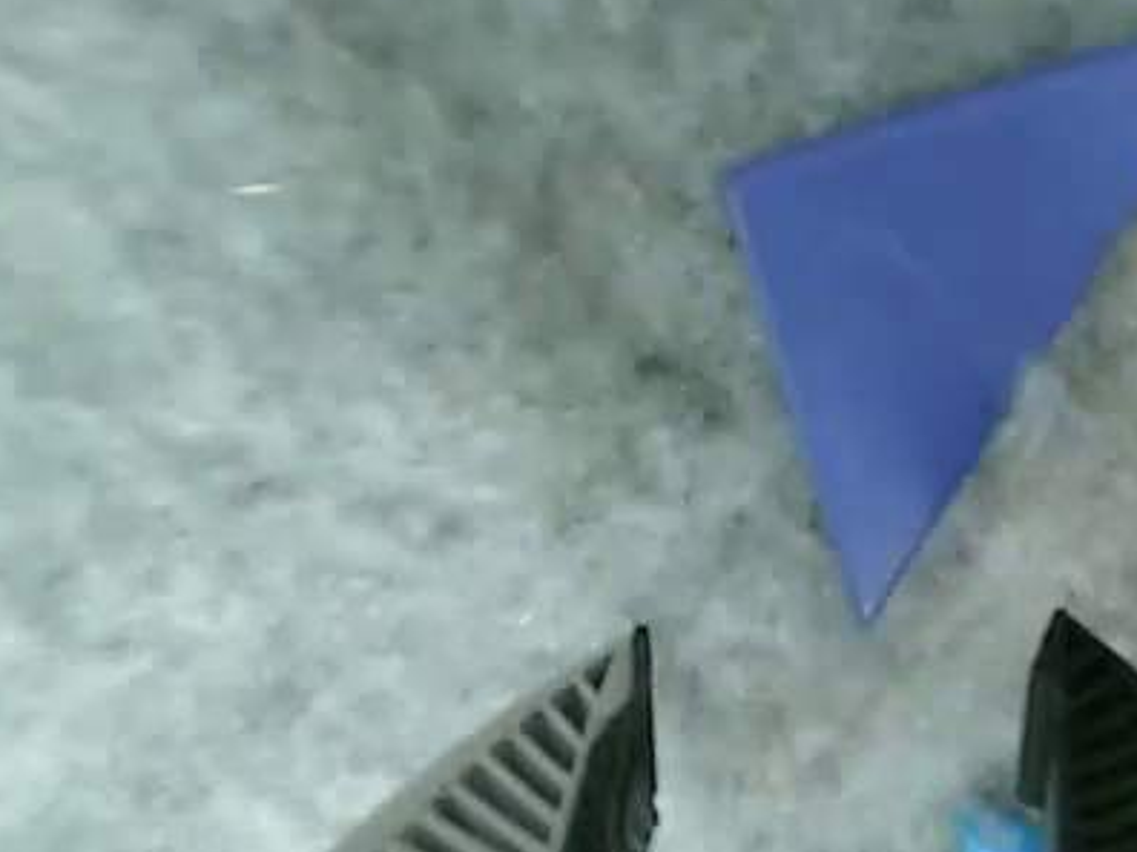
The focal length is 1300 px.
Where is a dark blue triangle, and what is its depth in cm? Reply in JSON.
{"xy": [954, 251], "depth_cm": 12.2}
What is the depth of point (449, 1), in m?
0.112
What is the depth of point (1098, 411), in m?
0.132
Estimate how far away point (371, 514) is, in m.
0.136
